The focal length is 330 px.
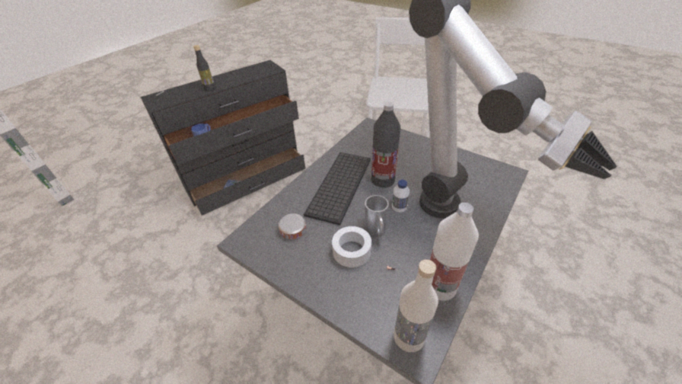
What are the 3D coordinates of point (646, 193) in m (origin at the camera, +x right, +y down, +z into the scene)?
(1.922, 0.012, 2.102)

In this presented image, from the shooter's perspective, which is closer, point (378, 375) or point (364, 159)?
point (364, 159)

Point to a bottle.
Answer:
(400,196)

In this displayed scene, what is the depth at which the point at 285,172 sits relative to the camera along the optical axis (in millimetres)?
2273

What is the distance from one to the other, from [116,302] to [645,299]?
8.457 ft

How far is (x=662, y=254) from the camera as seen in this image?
177.8 centimetres

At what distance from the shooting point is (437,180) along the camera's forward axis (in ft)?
3.324

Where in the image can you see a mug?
(376, 216)

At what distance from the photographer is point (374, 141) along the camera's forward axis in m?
1.099

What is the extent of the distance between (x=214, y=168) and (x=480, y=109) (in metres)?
1.701

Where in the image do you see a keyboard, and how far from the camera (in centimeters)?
(338, 189), 118.6 centimeters

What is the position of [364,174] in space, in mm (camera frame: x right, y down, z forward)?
(88, -68, 1264)

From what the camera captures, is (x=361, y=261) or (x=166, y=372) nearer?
(x=361, y=261)

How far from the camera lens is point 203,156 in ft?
6.449

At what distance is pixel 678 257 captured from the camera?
1758 millimetres

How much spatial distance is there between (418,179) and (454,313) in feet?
1.707

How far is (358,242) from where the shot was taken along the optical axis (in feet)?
3.392

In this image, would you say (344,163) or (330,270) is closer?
(330,270)

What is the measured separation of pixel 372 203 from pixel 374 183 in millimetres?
193

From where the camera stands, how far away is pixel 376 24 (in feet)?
6.974
